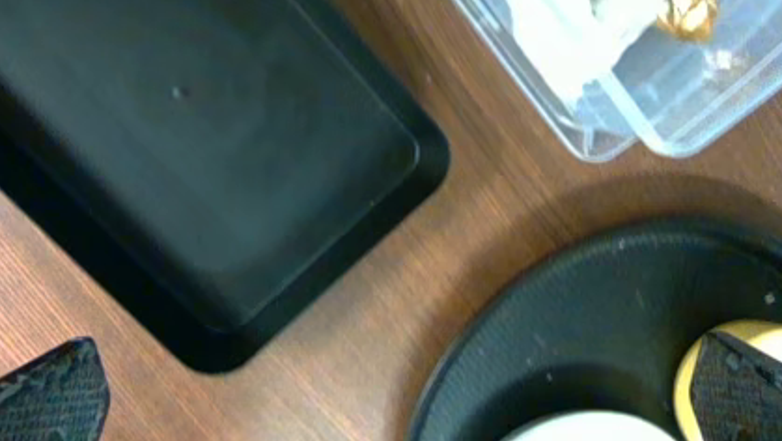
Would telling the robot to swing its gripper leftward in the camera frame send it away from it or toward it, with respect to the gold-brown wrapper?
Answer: away from it
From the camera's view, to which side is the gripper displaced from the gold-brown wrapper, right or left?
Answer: left
